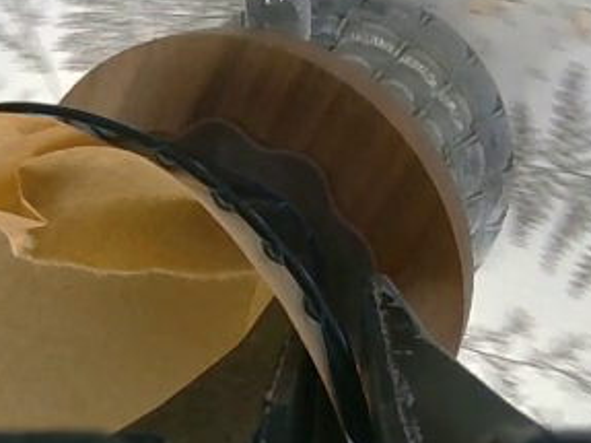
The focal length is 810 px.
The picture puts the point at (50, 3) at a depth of 28.1 centimetres.
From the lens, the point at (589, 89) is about 24.8 centimetres away.
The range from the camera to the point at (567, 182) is 25.7 centimetres.
